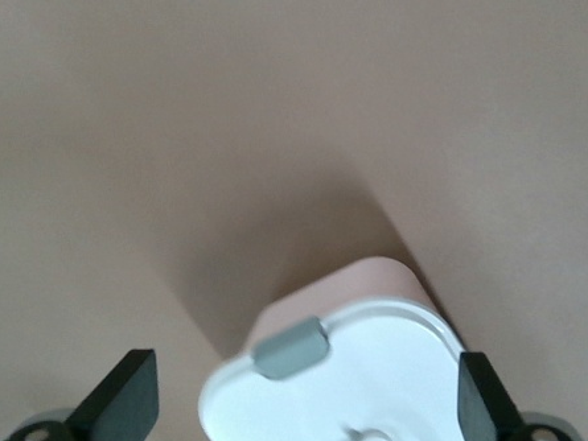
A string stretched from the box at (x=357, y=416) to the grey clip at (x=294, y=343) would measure 3.6 in.
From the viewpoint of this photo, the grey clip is 15.9 in away.
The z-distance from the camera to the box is 17.1 in.
